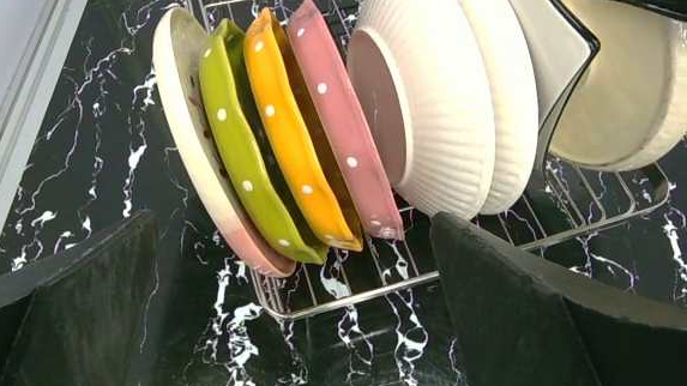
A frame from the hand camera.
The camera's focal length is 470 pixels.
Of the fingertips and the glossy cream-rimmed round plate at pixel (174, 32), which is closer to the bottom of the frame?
the fingertips
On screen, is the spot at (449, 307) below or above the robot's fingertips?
below
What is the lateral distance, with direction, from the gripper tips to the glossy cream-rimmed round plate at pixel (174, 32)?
left 3.2 inches
